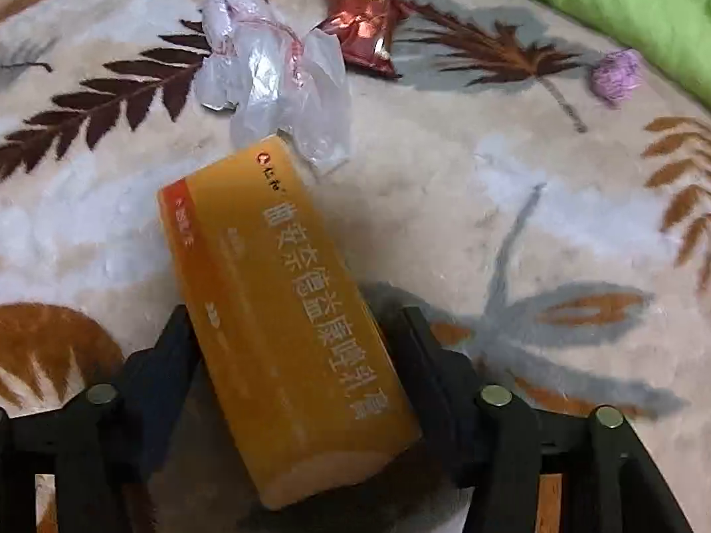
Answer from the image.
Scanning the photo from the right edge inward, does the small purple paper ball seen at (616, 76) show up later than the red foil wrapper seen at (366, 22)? no
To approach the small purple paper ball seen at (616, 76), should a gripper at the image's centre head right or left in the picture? right
